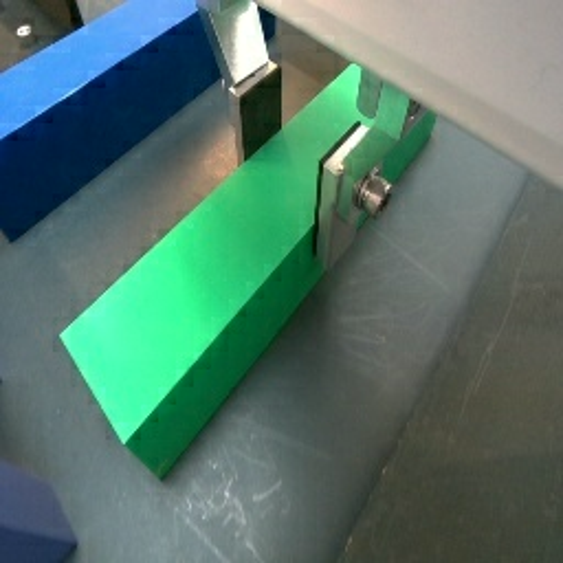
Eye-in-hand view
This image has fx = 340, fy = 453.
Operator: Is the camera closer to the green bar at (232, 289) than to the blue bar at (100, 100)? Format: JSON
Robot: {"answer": true}
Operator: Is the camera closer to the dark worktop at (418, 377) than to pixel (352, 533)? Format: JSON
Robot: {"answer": false}
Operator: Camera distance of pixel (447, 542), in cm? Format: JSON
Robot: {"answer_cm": 9.0}
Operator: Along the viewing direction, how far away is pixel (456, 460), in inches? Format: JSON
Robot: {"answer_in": 4.0}
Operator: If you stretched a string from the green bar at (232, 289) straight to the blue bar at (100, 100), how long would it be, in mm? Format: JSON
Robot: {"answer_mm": 111}
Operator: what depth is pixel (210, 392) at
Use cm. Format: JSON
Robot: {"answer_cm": 13.2}
